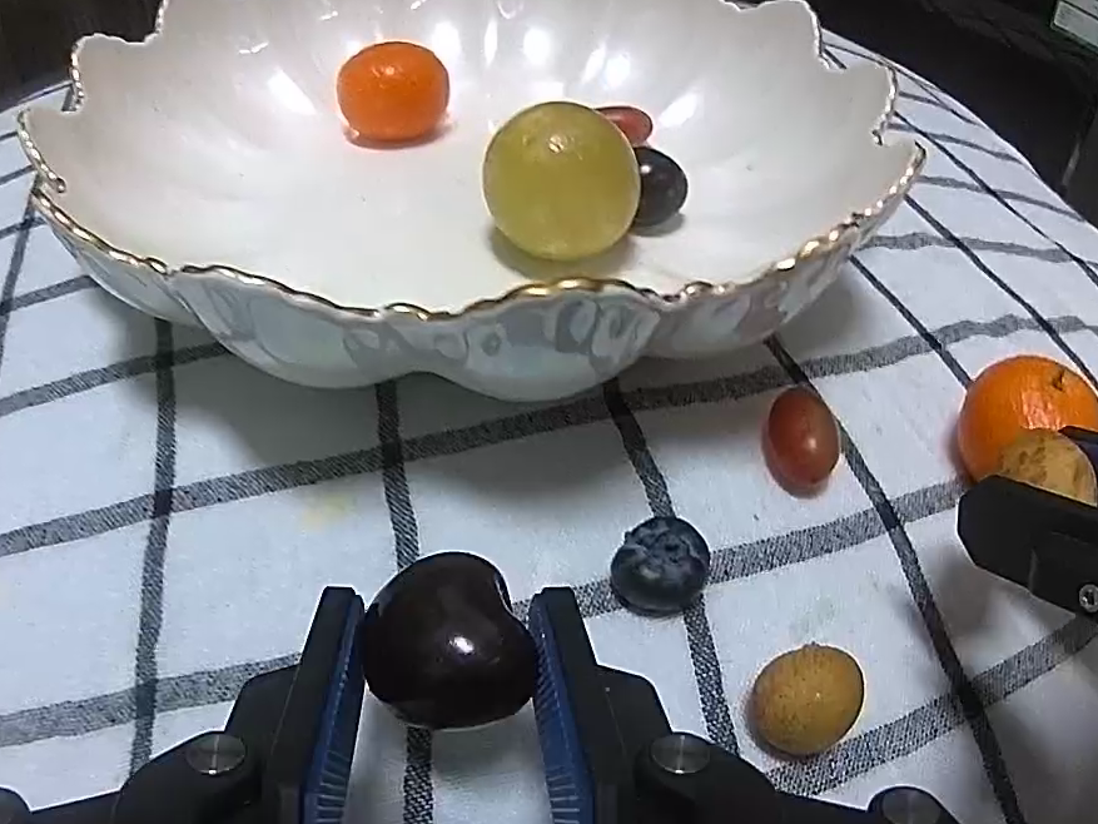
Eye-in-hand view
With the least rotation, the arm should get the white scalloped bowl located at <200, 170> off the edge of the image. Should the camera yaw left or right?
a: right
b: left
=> a
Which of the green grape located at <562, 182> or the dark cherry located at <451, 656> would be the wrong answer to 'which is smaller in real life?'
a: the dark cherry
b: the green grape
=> b
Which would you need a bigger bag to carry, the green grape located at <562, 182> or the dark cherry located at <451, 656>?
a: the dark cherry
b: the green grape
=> b
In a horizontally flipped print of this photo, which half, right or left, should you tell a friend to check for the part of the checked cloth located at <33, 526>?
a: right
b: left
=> a
